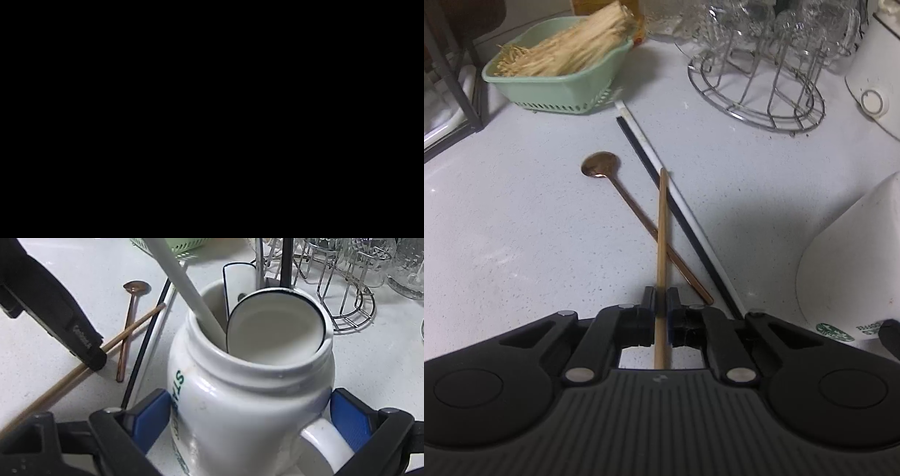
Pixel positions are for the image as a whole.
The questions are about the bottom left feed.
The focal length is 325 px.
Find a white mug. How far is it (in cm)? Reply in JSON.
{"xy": [244, 397], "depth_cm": 11.2}
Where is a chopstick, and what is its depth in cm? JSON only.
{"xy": [138, 325], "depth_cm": 30.9}
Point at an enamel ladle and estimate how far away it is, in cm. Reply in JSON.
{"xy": [274, 331], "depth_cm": 13.3}
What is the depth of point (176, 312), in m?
0.339
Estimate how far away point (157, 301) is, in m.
0.349
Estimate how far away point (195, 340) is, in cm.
11.5
